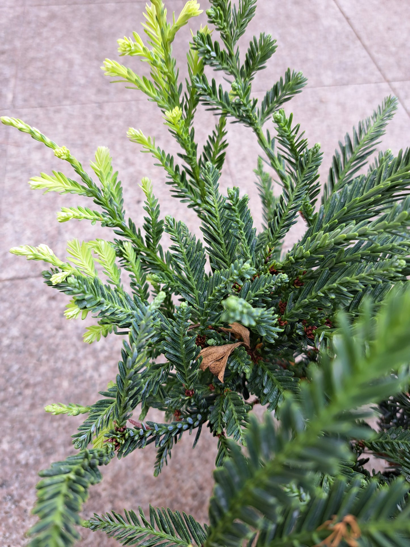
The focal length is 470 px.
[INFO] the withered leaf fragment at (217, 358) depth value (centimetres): 28
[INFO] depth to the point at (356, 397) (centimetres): 14
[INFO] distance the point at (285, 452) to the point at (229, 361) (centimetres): 13
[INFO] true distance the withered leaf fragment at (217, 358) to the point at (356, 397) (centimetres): 15
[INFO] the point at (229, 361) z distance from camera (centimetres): 28
